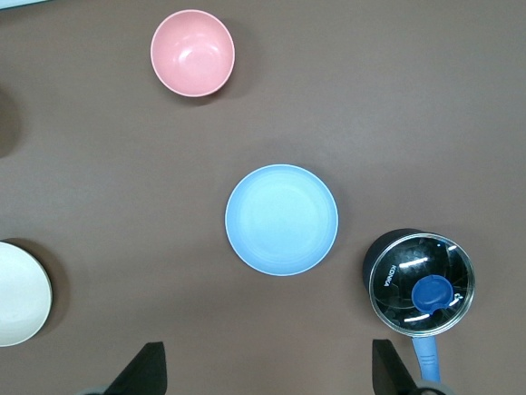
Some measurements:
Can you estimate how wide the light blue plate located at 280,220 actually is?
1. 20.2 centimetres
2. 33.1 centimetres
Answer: 1
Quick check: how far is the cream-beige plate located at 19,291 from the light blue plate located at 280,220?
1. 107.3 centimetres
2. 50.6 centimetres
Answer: 2
